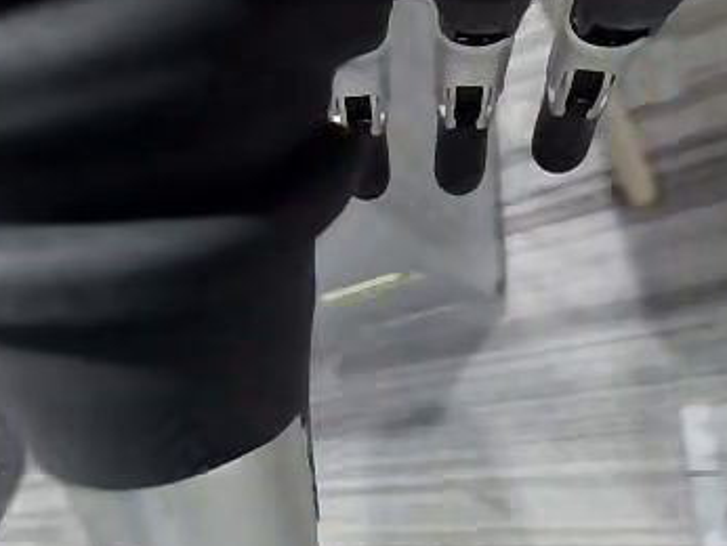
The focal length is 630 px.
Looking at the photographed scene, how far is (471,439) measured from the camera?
2.177 feet

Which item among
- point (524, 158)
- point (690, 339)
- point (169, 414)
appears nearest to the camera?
point (169, 414)

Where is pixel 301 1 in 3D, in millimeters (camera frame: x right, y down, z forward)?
(-4, -19, 46)

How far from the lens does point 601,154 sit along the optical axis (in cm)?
67.2

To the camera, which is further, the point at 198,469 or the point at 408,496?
the point at 408,496

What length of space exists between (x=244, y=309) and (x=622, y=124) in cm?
68.8

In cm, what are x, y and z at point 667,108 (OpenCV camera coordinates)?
(30.8, -16.6, 64.4)

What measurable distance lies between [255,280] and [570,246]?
64.5 centimetres

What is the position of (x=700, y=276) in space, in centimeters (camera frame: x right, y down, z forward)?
(31.6, 0.3, 57.9)

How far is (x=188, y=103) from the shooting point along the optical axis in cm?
4.7

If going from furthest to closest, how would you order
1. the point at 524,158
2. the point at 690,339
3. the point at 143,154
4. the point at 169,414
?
1. the point at 524,158
2. the point at 690,339
3. the point at 169,414
4. the point at 143,154

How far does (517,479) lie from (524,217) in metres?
0.286

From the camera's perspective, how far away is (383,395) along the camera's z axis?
2.450ft

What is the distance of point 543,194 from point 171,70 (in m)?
0.693

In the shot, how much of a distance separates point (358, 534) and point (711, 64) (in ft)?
2.049

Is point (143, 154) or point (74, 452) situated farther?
point (74, 452)

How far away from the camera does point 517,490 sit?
618 millimetres

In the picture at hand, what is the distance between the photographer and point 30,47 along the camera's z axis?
0.154 ft

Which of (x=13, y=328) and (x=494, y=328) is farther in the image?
(x=494, y=328)

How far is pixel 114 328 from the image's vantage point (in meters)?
0.063

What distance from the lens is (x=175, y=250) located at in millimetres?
59

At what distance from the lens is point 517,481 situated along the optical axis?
62.1 cm

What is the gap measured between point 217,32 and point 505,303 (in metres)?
0.667
